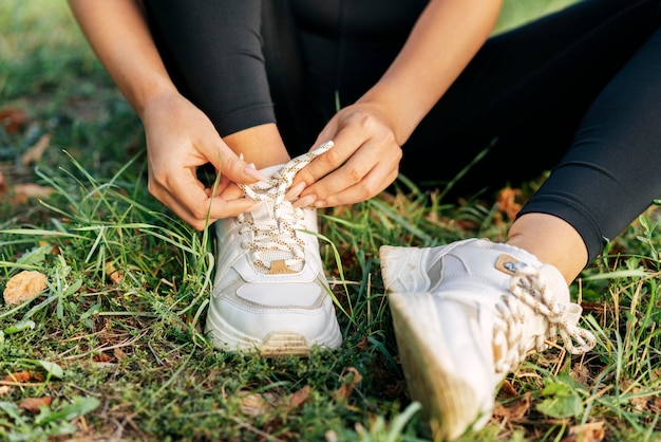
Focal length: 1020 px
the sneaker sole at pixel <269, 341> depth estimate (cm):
75
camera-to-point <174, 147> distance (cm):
80
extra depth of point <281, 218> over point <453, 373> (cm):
16
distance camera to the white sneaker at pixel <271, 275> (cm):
79
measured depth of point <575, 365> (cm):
80
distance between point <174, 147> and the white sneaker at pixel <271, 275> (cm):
13
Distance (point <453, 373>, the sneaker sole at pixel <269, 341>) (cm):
16
